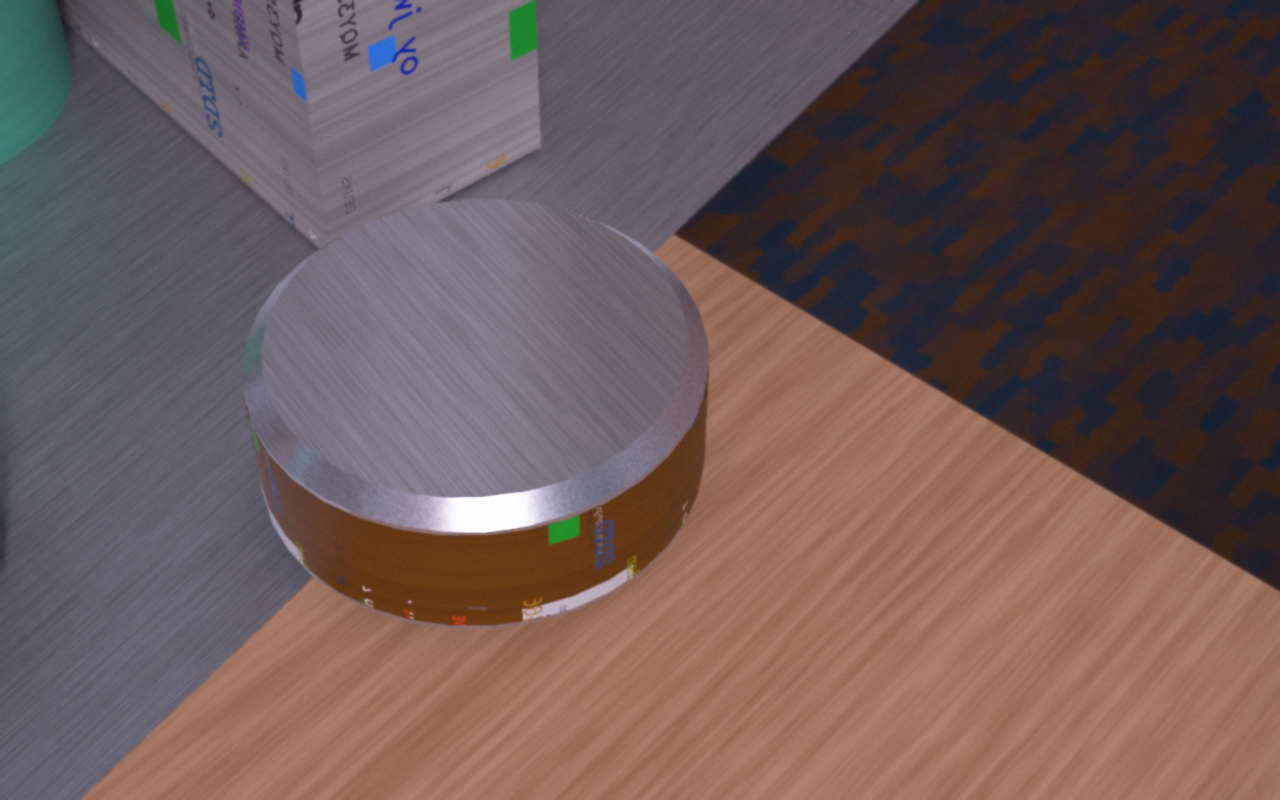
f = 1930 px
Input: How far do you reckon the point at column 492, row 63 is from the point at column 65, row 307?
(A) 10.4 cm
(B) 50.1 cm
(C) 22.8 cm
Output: A
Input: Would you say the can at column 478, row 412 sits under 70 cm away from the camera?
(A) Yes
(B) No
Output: A
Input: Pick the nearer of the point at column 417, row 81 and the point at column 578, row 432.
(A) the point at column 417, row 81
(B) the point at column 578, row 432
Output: B
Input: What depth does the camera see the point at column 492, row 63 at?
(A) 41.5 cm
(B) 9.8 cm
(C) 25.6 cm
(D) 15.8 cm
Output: A
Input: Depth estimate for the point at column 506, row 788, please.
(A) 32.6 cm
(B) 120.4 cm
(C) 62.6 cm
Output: A
